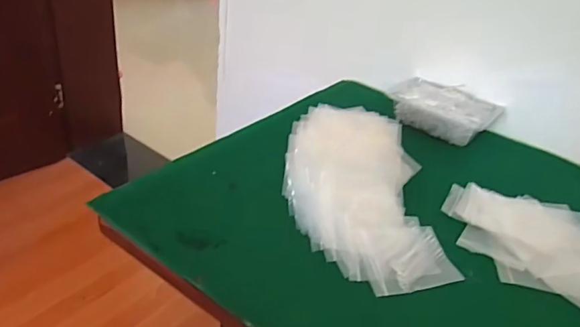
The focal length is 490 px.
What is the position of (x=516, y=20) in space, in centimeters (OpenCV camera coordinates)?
(38.5, -24.3, 83.1)

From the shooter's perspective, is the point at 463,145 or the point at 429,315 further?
the point at 463,145

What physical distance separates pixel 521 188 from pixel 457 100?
19.8 centimetres

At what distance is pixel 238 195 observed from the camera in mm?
647

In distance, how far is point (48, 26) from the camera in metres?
1.644

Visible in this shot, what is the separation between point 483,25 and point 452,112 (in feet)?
0.605

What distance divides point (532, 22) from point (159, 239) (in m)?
0.688

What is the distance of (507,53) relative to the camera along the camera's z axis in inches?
33.37

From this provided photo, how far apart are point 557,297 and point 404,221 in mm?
185

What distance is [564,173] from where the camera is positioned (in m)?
0.749

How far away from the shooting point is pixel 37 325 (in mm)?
1379

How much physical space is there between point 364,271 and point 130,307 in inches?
40.39

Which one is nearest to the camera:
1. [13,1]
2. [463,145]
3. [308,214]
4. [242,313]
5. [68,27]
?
[242,313]

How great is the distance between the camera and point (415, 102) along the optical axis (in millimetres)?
833

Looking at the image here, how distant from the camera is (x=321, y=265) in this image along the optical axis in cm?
54.7

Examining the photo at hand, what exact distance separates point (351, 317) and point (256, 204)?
7.87 inches

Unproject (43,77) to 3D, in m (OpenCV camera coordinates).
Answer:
(-0.857, -0.300, 1.704)

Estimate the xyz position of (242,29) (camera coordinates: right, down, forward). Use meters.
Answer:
(-0.110, -0.309, 1.128)

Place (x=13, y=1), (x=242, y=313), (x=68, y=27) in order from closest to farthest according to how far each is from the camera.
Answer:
(x=242, y=313) → (x=13, y=1) → (x=68, y=27)

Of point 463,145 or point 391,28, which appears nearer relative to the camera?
point 463,145

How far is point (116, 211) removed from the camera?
0.589 metres

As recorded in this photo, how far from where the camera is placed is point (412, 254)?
22.42 inches

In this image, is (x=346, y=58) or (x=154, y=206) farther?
(x=346, y=58)
